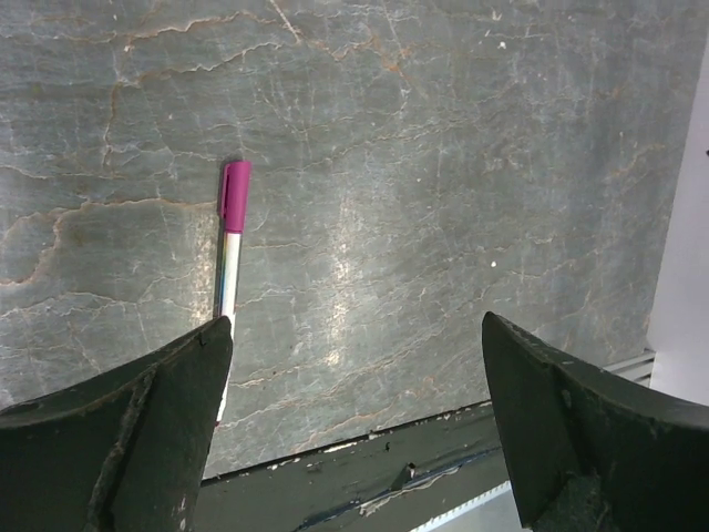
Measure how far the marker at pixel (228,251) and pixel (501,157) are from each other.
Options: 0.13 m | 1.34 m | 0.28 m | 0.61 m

0.28 m

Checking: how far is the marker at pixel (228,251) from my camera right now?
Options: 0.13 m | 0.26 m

0.26 m

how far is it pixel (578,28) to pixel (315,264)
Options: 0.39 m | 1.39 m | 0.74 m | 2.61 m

0.39 m

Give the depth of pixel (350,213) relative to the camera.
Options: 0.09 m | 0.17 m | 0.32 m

0.32 m

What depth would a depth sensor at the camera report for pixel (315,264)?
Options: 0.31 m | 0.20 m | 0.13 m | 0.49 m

0.31 m

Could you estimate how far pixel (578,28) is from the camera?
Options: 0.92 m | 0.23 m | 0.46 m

0.46 m

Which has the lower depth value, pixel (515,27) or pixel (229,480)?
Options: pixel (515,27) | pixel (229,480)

pixel (229,480)

